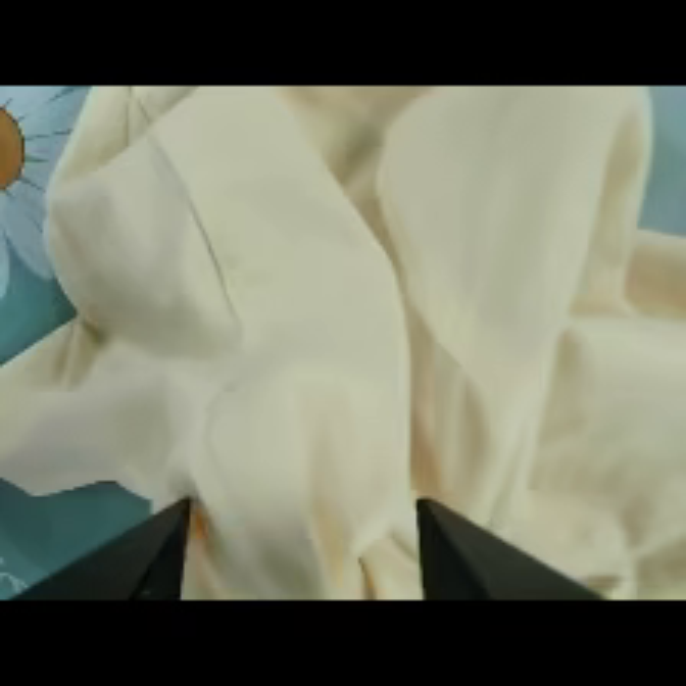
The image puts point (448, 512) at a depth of 18.4 centimetres.
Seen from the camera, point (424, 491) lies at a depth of 26.5 centimetres.
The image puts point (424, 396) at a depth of 25.7 centimetres.
